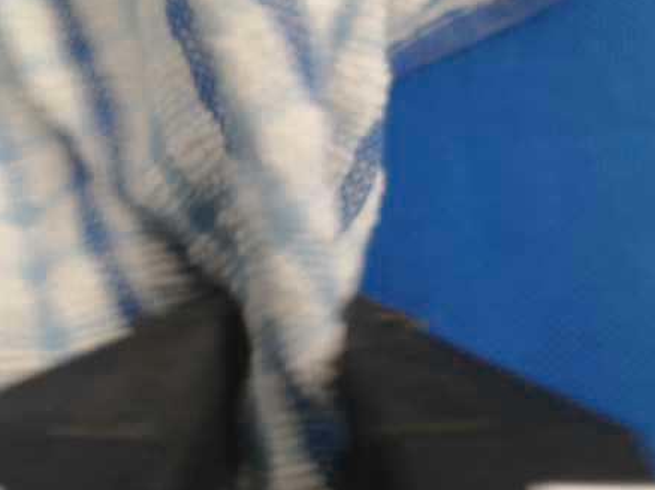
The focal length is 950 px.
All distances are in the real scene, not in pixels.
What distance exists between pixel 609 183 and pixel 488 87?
30 mm

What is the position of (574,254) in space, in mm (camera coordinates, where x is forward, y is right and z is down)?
(185, 47, 2)

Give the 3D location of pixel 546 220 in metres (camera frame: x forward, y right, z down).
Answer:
(0.187, 0.042, -0.005)

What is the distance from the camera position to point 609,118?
187 millimetres

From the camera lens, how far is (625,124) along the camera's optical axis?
7.34 inches

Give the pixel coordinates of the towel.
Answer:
(183, 100)

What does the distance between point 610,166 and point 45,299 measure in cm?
10.8

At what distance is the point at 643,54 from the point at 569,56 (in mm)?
14

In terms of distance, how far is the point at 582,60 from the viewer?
188mm

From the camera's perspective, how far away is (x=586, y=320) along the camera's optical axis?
0.18m

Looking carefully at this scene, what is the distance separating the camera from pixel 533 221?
0.613 feet

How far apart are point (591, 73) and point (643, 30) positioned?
13mm

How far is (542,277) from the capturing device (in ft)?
0.61

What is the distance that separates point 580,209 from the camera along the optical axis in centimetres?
18.6

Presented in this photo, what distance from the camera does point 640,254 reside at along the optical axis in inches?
7.24
